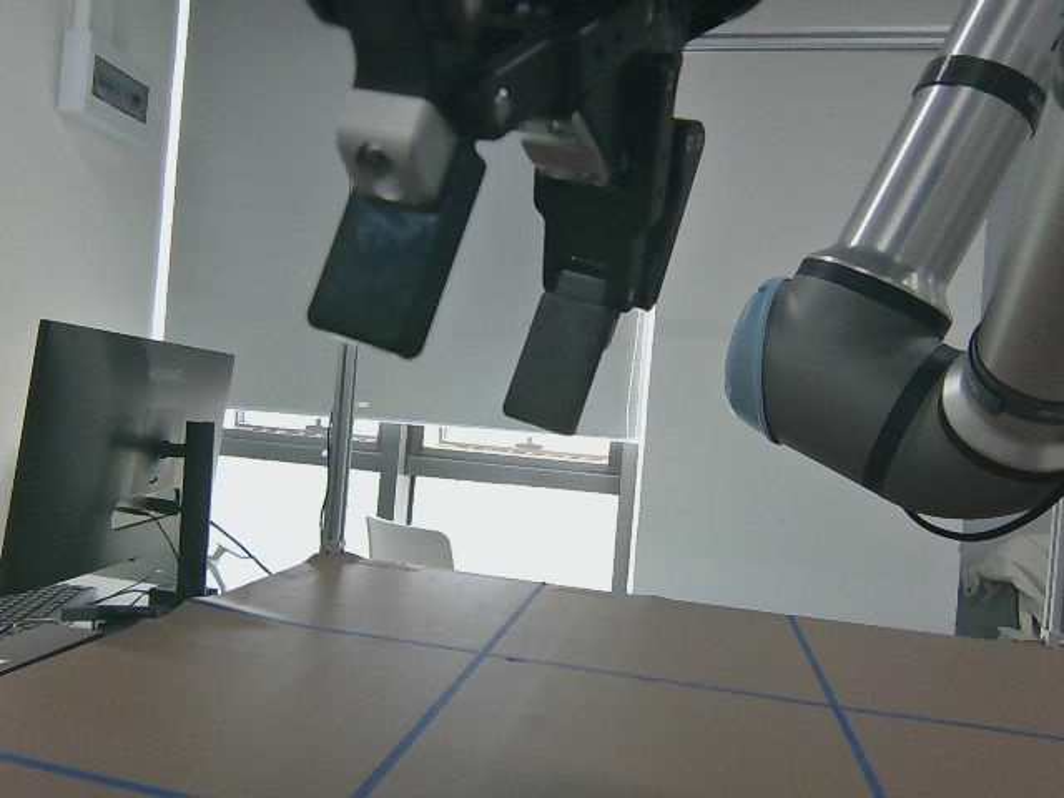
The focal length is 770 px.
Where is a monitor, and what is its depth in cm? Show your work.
Pixel: (112, 398)
Endpoints: (98, 568), (137, 337)
Size in pixels = √((137 − 98)² + (568 − 337)²) = 234 px
True size ≈ 31.3 cm
Depth = focal length × true size ÷ size in pixels = 770 × 31.3 ÷ 234 = 103.0 cm
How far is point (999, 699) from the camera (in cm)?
90.7
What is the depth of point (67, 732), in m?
0.623
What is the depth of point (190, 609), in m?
0.979
